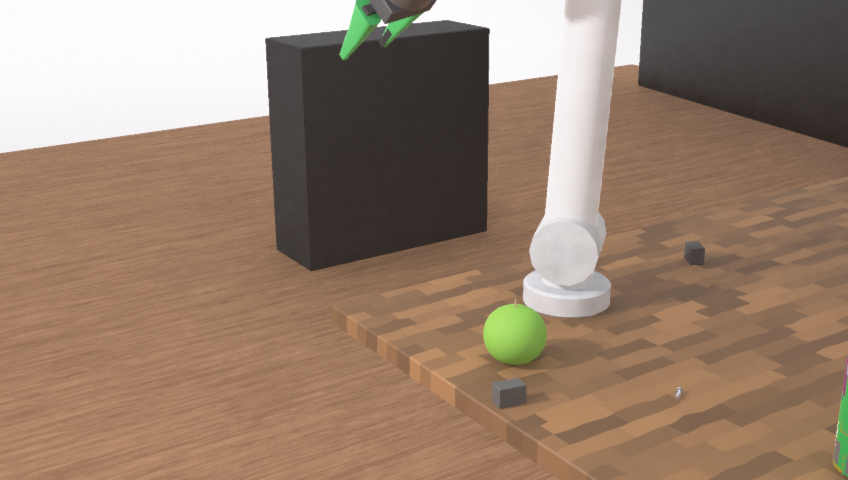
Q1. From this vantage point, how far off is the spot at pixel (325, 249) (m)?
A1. I'd estimate 3.74m.

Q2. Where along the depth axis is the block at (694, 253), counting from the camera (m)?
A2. Roughly 1.71m.

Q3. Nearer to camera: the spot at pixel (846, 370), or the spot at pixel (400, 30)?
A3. The closer one is the spot at pixel (846, 370).

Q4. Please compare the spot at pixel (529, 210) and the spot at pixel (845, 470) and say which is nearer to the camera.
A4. Pretty sure it's the spot at pixel (845, 470).

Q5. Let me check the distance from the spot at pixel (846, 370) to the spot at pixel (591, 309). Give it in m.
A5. The distance is about 0.46m.

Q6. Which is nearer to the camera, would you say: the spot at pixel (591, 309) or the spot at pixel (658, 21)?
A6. Should be the spot at pixel (591, 309).

